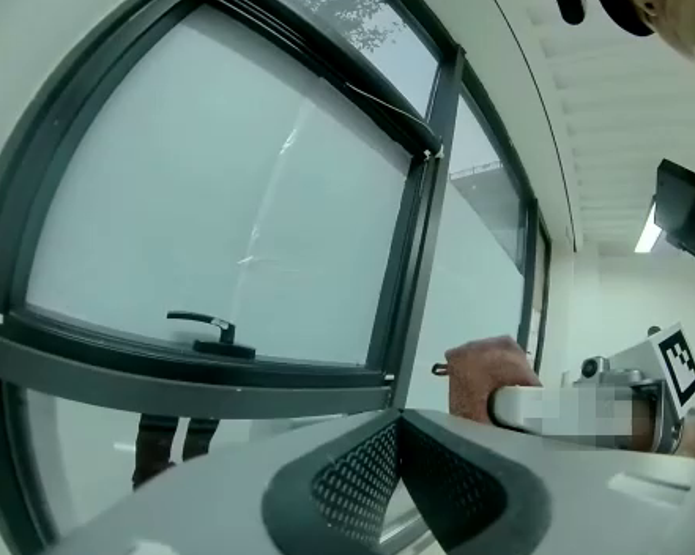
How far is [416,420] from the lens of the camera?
89 millimetres

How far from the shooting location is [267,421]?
18.94 inches

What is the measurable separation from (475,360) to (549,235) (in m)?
3.423

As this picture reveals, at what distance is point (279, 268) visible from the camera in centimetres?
55.2

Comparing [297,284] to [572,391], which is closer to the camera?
[572,391]

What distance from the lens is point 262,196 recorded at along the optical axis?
527mm

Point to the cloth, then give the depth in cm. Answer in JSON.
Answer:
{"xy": [494, 366], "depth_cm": 13.8}

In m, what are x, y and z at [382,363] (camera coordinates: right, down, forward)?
(0.094, 0.249, 0.656)

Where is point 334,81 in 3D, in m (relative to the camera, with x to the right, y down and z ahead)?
(-0.061, -0.561, 0.596)

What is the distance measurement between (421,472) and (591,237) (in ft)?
12.786

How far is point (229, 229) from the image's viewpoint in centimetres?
48.7

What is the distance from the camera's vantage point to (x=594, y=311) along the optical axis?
207.0 centimetres

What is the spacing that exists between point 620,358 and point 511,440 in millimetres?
176

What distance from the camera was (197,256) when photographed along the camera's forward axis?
0.451 m

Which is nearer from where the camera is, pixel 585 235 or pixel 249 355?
pixel 249 355

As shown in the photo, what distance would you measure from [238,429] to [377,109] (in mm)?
883

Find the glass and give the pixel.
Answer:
[229, 235]

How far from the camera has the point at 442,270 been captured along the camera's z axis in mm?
921

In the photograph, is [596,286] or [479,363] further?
[596,286]
